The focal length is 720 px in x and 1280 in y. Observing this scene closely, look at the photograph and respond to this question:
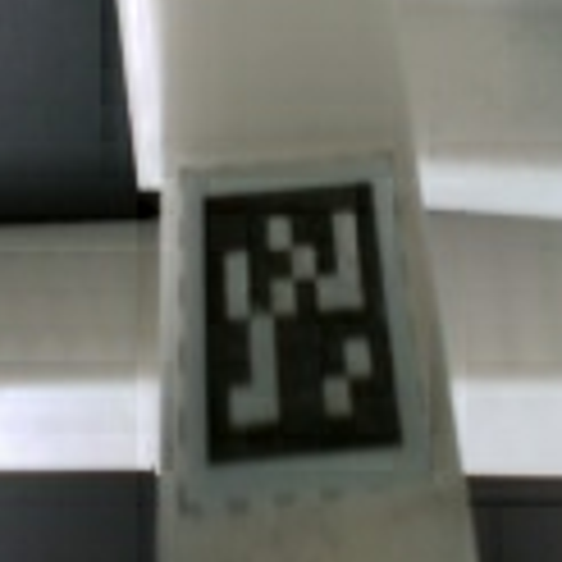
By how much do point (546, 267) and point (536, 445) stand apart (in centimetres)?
2.3

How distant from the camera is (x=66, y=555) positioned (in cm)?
26.0

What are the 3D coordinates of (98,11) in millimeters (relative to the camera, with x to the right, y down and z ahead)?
(-40, -33, 159)

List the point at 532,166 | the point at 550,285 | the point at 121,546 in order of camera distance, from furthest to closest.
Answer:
the point at 121,546, the point at 550,285, the point at 532,166

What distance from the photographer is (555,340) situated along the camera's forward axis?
0.161m

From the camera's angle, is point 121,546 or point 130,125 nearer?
point 130,125

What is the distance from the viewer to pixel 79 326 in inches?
6.80

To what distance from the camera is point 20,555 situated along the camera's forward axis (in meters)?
0.262

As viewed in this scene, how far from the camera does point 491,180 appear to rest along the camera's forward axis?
142mm

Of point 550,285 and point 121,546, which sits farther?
point 121,546

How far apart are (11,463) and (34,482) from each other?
0.063 metres

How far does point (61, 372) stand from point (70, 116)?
0.034m

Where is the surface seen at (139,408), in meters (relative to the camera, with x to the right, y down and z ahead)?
(-0.034, 0.017, 0.170)

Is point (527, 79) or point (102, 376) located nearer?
point (527, 79)

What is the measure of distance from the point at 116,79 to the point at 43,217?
0.035 meters

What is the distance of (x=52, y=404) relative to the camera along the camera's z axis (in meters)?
0.171

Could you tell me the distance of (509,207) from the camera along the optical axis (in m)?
0.145

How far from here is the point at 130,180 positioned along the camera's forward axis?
180 mm

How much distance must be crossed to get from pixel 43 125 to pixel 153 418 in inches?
1.89

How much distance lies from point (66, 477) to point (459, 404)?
137mm

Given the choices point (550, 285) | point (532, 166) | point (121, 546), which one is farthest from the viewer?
point (121, 546)

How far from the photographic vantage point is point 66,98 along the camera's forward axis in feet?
0.557

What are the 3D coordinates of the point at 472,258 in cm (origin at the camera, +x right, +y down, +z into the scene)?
(4.5, -0.3, 17.1)
